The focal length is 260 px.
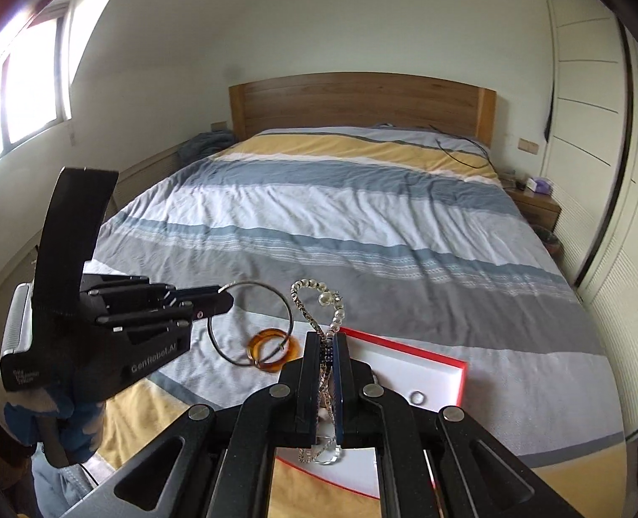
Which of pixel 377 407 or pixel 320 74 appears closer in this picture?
pixel 377 407

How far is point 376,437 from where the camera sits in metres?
0.06

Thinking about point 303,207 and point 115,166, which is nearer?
point 303,207

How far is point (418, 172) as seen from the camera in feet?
3.46

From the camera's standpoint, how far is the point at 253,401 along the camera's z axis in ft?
0.23

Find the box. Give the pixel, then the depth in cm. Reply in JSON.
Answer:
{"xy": [442, 367], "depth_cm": 31.1}

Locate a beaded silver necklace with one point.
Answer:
(316,292)

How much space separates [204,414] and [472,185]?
3.902 feet

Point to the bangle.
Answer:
(290,310)

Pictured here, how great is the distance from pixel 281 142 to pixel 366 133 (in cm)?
47.6

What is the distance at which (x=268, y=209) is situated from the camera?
30.19 inches

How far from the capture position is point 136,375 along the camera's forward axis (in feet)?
0.28

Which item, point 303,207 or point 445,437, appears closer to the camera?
point 445,437

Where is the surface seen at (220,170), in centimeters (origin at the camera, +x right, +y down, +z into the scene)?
(-51.2, -46.5, 122.4)

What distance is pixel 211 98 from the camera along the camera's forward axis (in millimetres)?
1668

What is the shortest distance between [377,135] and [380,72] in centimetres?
50.0

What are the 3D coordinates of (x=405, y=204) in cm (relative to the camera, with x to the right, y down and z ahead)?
(26.8, -17.2, 76.5)

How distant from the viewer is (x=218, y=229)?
2.281 ft

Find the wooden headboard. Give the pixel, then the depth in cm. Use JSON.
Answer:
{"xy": [362, 104], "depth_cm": 144.2}

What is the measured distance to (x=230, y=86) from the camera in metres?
1.56

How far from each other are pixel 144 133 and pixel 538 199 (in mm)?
2644
